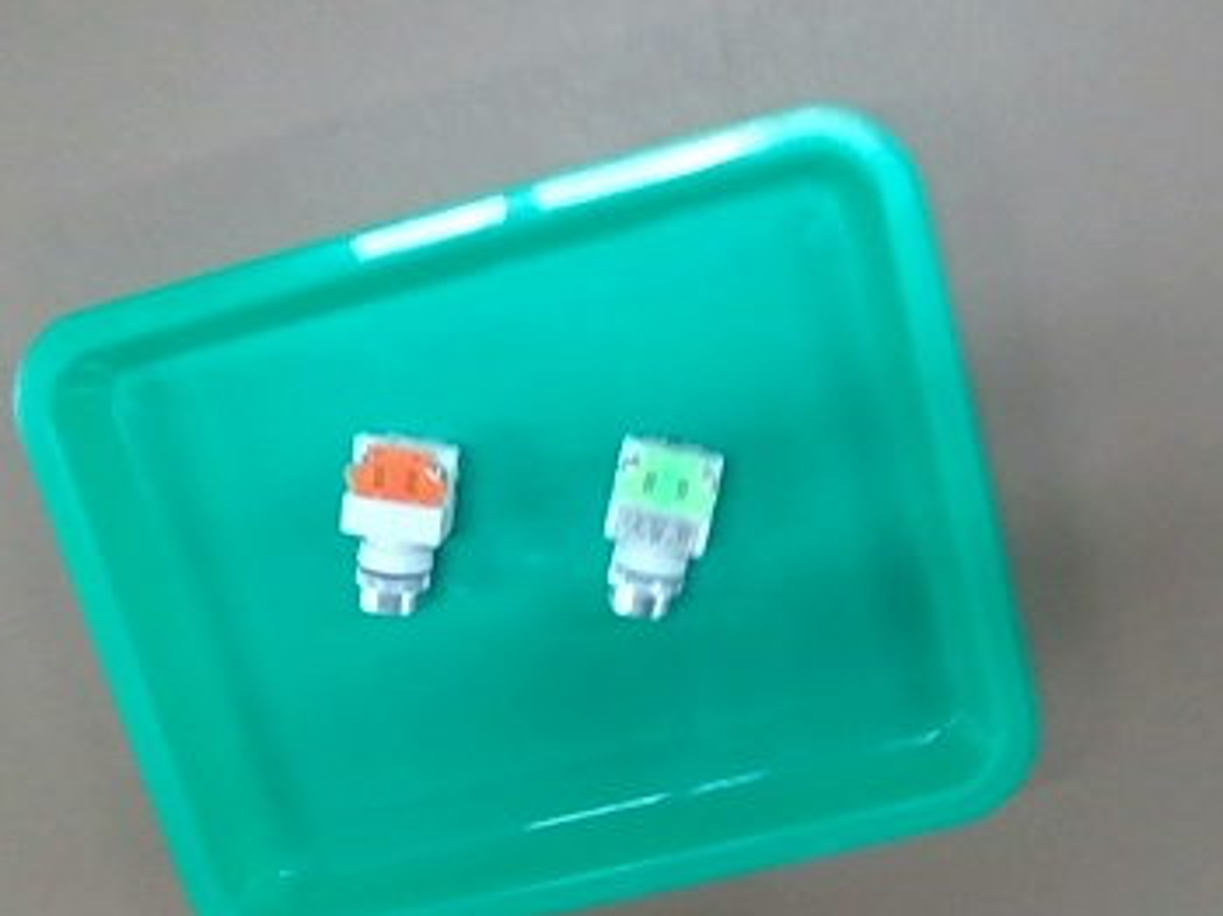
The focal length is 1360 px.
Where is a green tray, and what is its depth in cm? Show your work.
Location: (501, 753)
Opposite edges: (103, 659), (975, 441)
Size in pixels = sqrt((975 - 103)^2 + (659 - 441)^2) = 899 px
Physical size: about 32.8 cm
Depth = focal length * physical size / size in pixels = 1360 * 32.8 / 899 = 49.6 cm
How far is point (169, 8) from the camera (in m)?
0.483
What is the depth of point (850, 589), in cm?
51.4
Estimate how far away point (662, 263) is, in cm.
49.2
